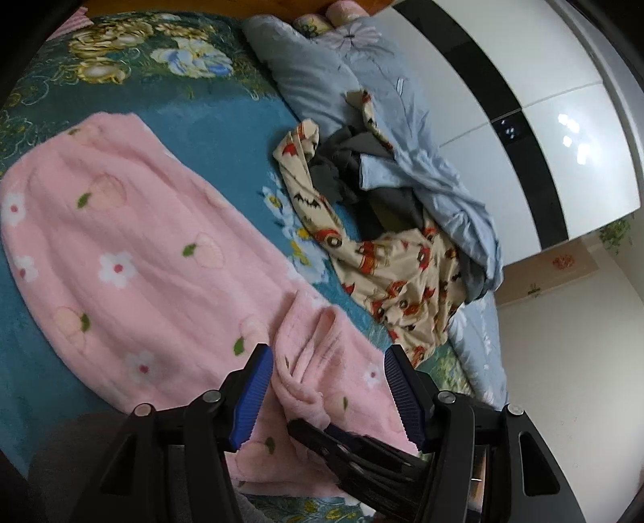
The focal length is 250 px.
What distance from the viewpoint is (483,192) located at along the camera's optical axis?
1270 millimetres

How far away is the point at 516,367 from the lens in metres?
1.916

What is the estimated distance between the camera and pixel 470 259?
43.7cm

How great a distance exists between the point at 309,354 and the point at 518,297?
342.5 cm

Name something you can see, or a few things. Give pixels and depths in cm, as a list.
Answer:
- fluffy pink garment (140, 241): 16.5 cm
- blue-grey quilt (322, 80): 41.1 cm
- teal bedspread (226, 120): 31.5 cm

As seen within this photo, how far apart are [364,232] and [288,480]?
0.423 m

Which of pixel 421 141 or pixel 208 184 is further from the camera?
pixel 421 141

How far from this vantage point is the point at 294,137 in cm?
36.0

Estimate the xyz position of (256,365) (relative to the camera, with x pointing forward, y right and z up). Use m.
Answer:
(0.097, -0.028, -0.035)

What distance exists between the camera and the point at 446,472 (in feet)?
0.143

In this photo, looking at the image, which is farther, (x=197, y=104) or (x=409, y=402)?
(x=197, y=104)

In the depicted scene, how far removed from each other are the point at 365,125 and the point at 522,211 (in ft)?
4.702

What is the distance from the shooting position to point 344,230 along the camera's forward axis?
0.427 meters

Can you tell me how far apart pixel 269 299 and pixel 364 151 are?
34.9cm

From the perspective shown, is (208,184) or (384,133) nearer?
(208,184)

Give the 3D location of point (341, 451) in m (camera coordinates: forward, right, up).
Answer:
(0.145, 0.012, -0.118)

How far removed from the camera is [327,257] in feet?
1.277

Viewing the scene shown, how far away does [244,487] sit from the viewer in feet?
0.513
